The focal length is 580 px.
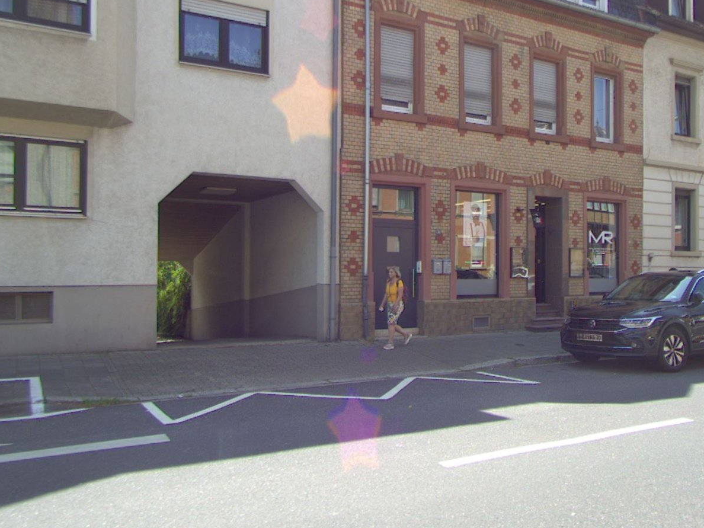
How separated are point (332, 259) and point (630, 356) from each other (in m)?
5.74

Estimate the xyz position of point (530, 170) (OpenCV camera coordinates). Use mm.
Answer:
(4421, -2216, 14411)

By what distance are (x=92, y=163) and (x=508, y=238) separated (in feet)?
30.3

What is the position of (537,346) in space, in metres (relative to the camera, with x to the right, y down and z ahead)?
(3.76, 1.60, 11.82)

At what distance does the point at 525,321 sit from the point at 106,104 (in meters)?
10.3

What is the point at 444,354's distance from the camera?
35.7 ft

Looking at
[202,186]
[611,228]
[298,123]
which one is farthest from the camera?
[611,228]

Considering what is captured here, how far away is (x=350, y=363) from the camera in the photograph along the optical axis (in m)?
9.94

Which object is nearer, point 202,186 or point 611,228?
point 202,186

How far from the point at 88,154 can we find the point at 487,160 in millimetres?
8591

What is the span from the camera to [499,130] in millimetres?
13846

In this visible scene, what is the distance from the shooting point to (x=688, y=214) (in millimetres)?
17442

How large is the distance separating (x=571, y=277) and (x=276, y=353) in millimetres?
8559

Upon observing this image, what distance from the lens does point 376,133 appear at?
484 inches

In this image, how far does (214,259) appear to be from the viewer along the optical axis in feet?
62.9

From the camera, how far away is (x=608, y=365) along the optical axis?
10093mm

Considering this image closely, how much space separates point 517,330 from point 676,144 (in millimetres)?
8062

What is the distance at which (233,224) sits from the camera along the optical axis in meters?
17.4

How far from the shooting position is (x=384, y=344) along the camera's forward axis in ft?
37.1

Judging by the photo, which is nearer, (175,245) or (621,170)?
(621,170)

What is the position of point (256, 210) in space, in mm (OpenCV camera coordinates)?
(-2575, -1404, 15713)

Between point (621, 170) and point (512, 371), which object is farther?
point (621, 170)

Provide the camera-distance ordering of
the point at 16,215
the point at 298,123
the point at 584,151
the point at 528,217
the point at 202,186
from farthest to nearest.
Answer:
the point at 584,151 → the point at 528,217 → the point at 202,186 → the point at 298,123 → the point at 16,215
